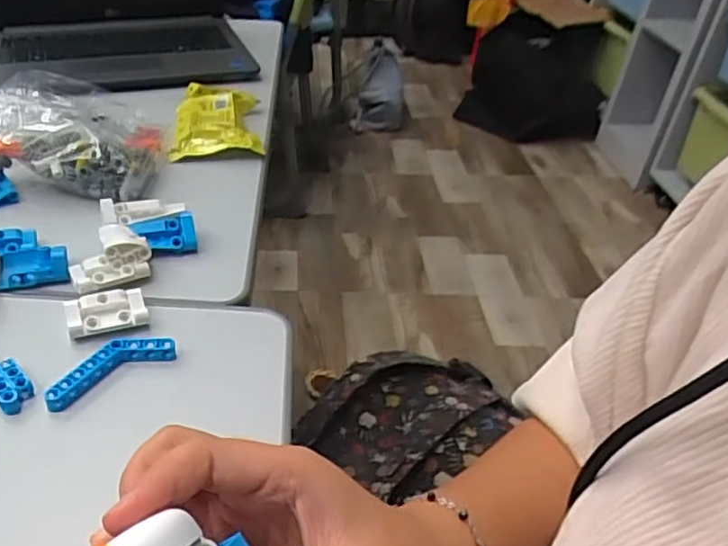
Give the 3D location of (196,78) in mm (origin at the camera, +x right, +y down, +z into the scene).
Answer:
(-185, -213, 707)

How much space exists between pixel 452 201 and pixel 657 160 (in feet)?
1.58

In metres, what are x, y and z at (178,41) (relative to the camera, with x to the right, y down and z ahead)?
(-0.231, -0.287, 0.800)

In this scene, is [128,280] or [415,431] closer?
[128,280]

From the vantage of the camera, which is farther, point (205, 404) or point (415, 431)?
point (415, 431)

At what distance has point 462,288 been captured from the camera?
148.1 centimetres

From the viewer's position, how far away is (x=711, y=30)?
168.2cm

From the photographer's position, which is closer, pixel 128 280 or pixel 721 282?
pixel 721 282

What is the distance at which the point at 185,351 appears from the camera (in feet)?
1.25

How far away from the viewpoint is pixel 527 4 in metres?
2.18

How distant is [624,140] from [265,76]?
1.40 meters

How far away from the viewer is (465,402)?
987 mm

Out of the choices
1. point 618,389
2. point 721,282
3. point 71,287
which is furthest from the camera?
point 71,287

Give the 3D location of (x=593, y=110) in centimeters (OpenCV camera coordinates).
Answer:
(61.4, -44.7, 203.4)

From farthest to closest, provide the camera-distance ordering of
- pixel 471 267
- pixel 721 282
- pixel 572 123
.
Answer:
1. pixel 572 123
2. pixel 471 267
3. pixel 721 282

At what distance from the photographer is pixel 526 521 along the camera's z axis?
330mm

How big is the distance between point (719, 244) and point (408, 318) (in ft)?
3.58

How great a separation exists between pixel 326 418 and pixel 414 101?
1.45 m

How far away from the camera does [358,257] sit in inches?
61.03

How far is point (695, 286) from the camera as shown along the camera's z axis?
0.30m

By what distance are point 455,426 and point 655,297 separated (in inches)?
26.29

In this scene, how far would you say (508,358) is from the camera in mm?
1329

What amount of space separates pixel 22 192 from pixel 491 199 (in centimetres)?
142.4
